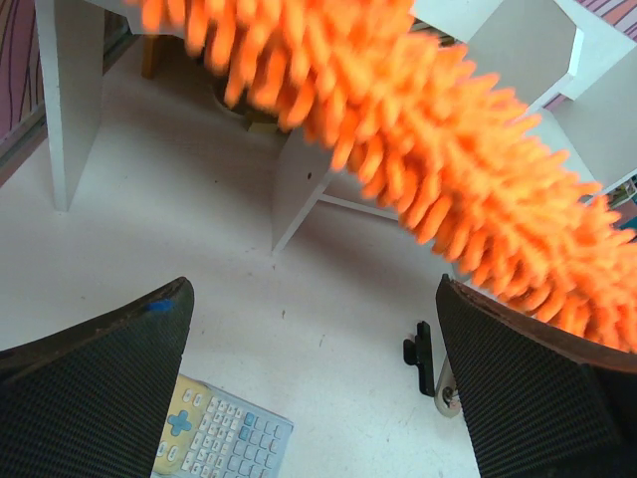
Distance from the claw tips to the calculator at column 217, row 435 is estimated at 10.6 inches.
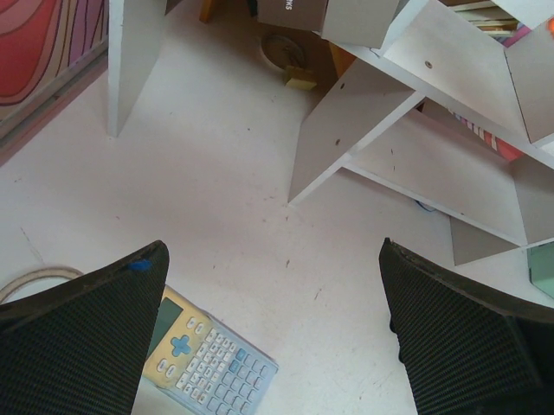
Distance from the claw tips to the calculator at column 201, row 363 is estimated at 9.5 inches.
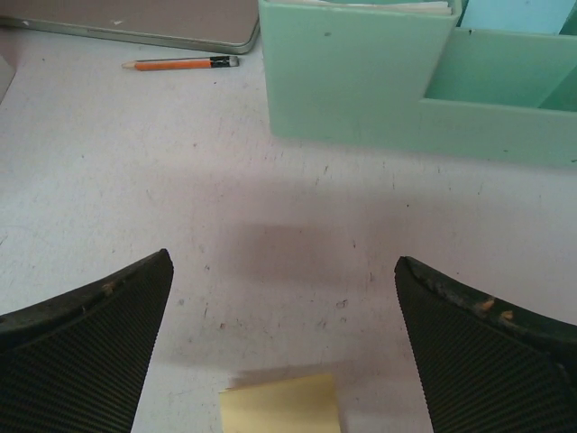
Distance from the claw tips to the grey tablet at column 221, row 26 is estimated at 8.0 inches.
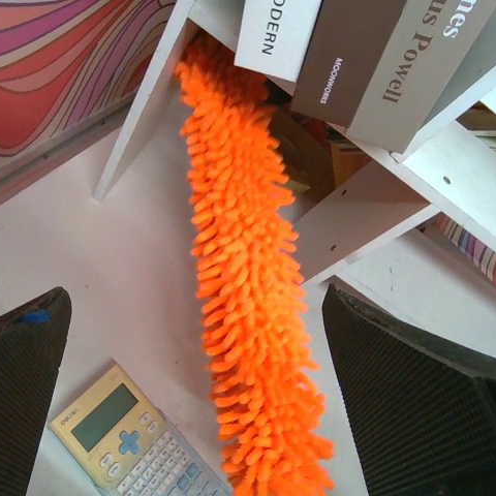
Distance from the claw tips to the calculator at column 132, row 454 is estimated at 10.1 inches.
